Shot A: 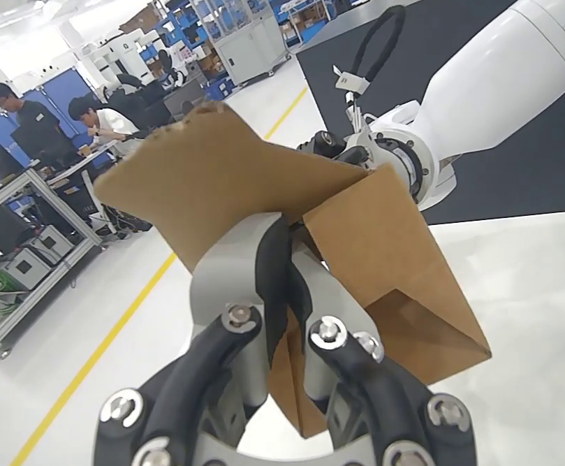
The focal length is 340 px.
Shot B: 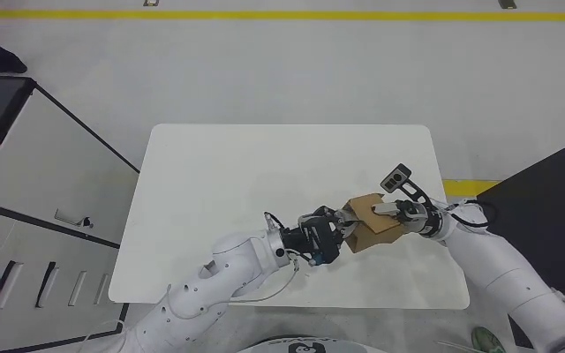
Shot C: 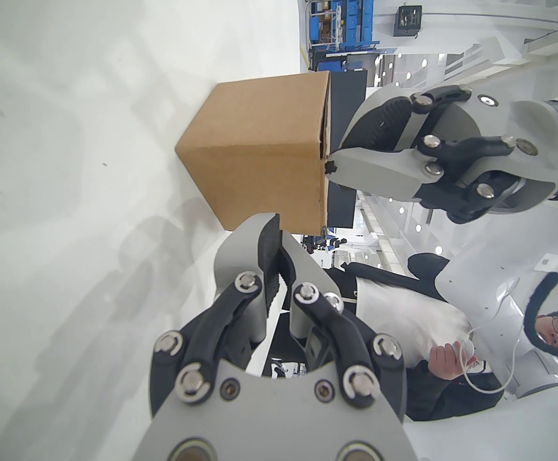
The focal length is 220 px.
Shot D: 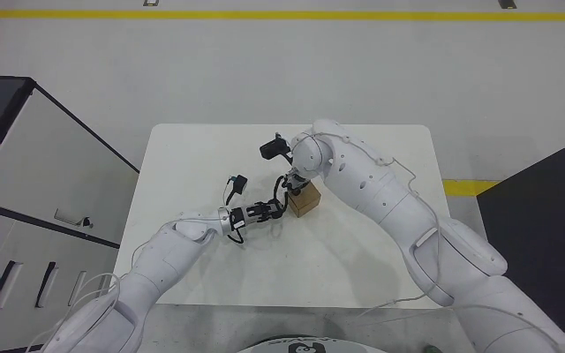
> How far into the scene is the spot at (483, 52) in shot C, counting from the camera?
15.1 feet
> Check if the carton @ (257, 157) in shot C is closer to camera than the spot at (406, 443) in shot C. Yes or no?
No
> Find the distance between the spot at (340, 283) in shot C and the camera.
2.7 feet
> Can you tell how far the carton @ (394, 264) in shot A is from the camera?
0.4 feet
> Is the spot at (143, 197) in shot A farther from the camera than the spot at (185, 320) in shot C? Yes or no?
No
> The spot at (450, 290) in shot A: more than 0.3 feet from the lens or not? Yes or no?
Yes
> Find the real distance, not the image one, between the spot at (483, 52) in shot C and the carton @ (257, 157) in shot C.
25.0 feet
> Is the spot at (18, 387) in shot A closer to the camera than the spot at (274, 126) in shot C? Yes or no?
No
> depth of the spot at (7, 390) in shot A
6.6 feet
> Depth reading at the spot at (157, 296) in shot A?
6.7 feet
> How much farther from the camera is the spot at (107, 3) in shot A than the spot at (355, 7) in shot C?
2.9 feet
